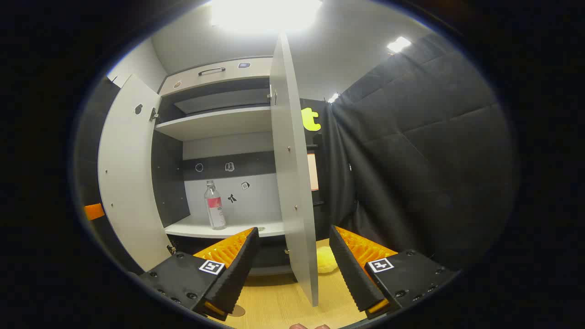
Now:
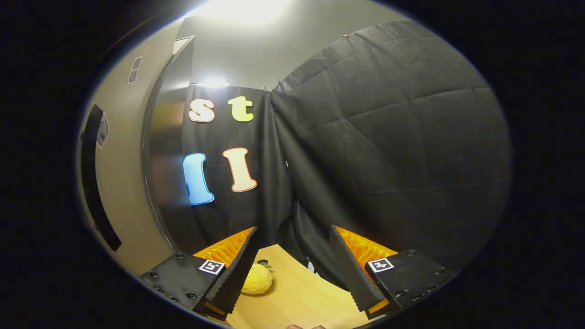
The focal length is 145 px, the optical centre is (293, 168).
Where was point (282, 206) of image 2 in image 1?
[345, 204]
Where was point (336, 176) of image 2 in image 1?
[393, 179]
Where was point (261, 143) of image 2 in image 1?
[328, 150]
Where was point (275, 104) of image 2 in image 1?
[338, 115]
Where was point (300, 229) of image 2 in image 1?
[357, 224]
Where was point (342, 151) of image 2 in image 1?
[398, 159]
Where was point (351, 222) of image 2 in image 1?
[401, 217]
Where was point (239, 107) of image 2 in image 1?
[308, 117]
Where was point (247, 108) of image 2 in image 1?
[315, 118]
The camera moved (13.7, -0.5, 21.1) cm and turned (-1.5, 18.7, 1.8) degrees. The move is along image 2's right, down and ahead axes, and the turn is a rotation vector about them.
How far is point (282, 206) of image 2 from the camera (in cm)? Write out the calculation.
Same point in image 1: (345, 204)
Lens distortion: too large to triangulate
Estimated depth ≈ 100.2 cm
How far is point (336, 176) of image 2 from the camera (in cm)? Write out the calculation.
Same point in image 1: (393, 179)
Lens distortion: too large to triangulate
Estimated depth ≈ 72.7 cm
